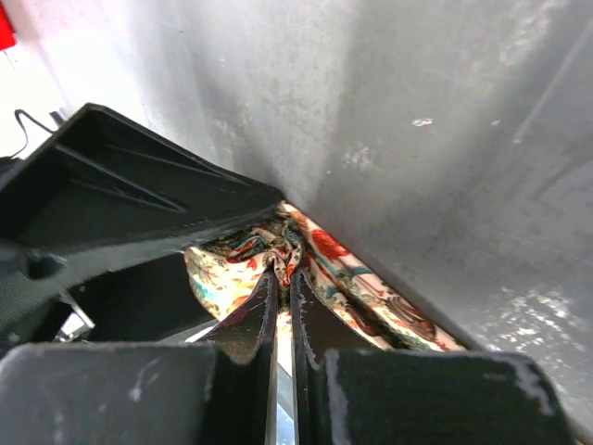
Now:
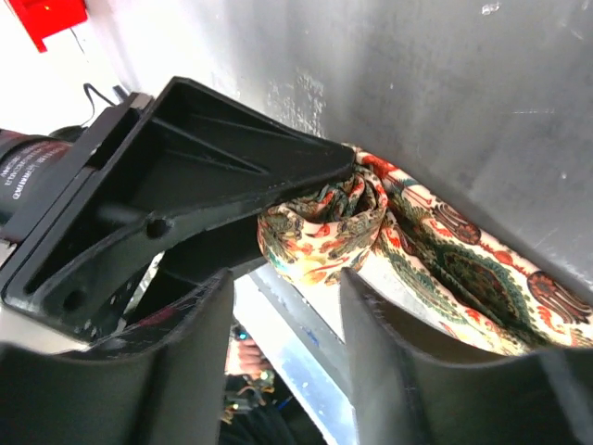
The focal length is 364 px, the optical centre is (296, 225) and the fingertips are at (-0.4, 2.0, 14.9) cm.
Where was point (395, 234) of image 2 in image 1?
[348, 315]
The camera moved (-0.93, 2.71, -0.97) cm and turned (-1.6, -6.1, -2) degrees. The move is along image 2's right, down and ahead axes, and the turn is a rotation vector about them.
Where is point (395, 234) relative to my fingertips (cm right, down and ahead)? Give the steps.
In image 1: (348, 315)
Lens distortion: small
Without the rotation = (348, 315) rotated by (1.6, 6.1, 2) degrees = (385, 308)
Disparity in y = 308 − 234 = 74 px
Pixels from centre = 308 − 225 = 83 px
Depth = (focal length × move down − pixels from centre × move ahead) / disparity = (364 × 2.71 − 83 × (-0.97)) / 74 = (986.44 − (-80.51)) / 74 = 1066.95 / 74 = 14.4 cm
Right of the camera = (x − centre x) × depth / focal length = (395 − 296) × 14.4 / 364 = 3.9 cm
Down from the camera = (y − centre y) × depth / focal length = (234 − 225) × 14.4 / 364 = 0.4 cm
Offset = (right, down, depth) − fingertips = (3.9, 0.4, 14.4) − (-0.4, 2.0, 14.9) = (4.3, -1.6, -0.5) cm
Would closing now pinch that exact spot? maybe
